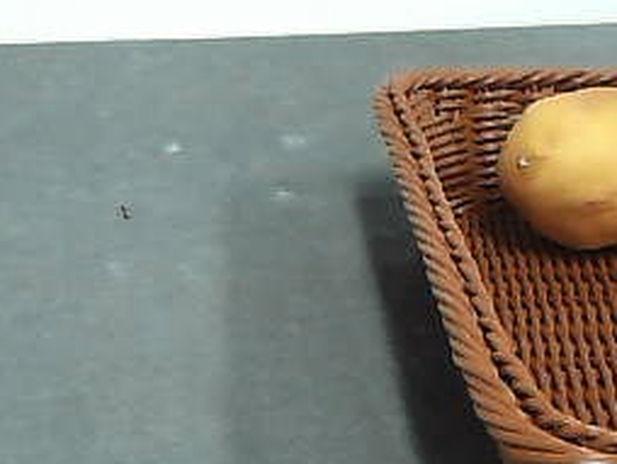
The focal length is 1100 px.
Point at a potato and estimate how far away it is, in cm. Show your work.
Location: (596, 163)
Endpoints: (604, 88), (604, 246)
Size in the image = 246 - 88 = 158 px
True size: about 6.2 cm
Depth = focal length * true size / size in the image = 1100 * 6.2 / 158 = 43.2 cm
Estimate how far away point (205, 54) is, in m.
0.72
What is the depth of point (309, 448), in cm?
35.9
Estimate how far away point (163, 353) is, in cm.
40.7
